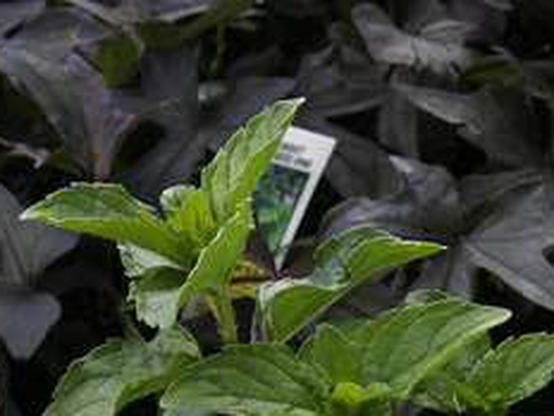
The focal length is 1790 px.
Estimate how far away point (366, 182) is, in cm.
63.4
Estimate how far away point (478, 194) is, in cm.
62.0
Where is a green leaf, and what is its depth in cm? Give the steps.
Location: (333, 278)
Edges: (261, 319), (438, 245)
Size in pixels = sqrt((438 - 261)^2 + (319 - 245)^2) = 192 px
Physical size: about 4.5 cm
Depth = focal length * physical size / size in pixels = 1790 * 4.5 / 192 = 42.0 cm
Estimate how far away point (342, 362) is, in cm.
40.2
